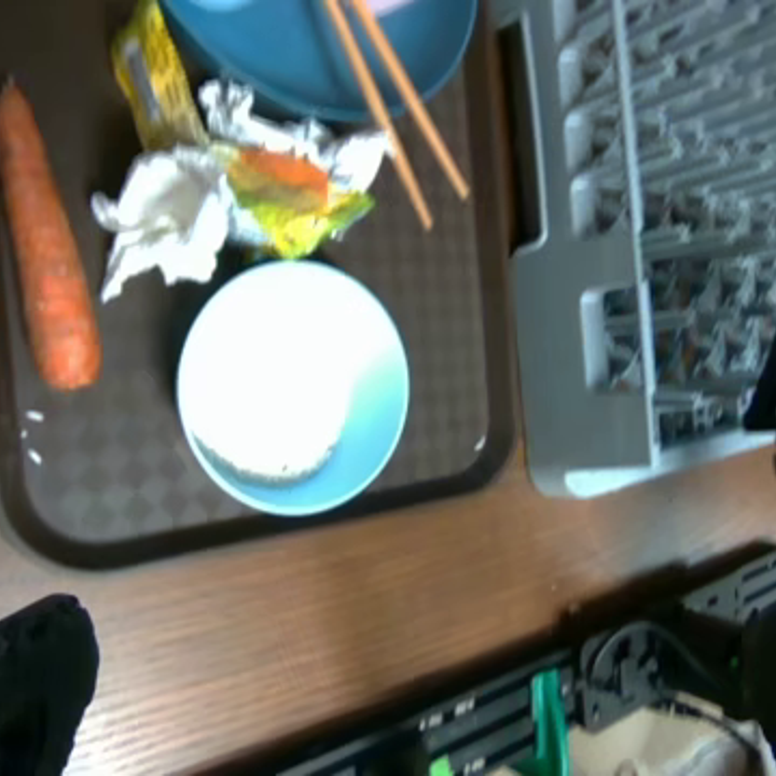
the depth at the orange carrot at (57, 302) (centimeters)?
29.1 centimeters.
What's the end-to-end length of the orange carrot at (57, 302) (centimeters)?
13.1 centimeters.
